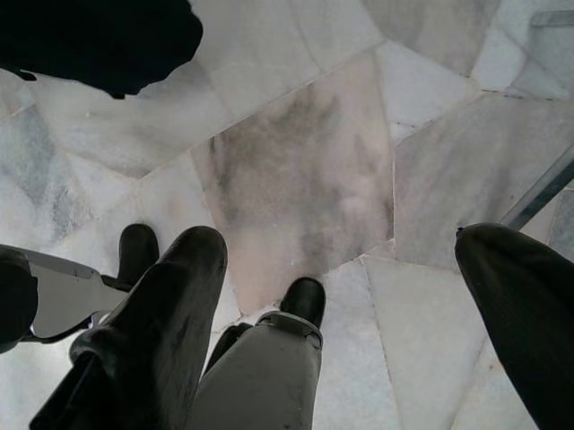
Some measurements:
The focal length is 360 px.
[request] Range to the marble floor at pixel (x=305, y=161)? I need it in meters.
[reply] 0.648 m.
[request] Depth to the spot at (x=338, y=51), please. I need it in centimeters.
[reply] 65.4 cm.
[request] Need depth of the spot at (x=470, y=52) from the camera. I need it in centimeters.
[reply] 63.8 cm.
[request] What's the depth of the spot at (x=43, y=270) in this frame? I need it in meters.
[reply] 0.373 m.
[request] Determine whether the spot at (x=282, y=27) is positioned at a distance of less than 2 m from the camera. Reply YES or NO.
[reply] YES.
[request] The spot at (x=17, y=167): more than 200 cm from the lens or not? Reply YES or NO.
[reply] NO.
